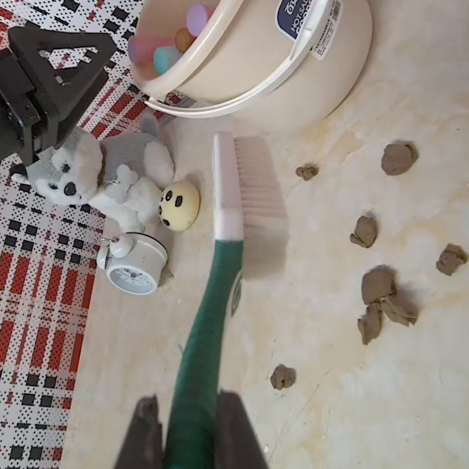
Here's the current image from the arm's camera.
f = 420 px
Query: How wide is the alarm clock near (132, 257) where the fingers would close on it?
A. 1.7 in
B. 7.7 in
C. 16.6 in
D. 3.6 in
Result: D
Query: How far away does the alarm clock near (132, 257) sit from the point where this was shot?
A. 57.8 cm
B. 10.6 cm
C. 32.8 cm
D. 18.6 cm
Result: A
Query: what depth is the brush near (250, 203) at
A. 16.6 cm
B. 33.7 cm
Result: A
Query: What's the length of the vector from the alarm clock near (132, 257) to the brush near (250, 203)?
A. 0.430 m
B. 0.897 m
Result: A
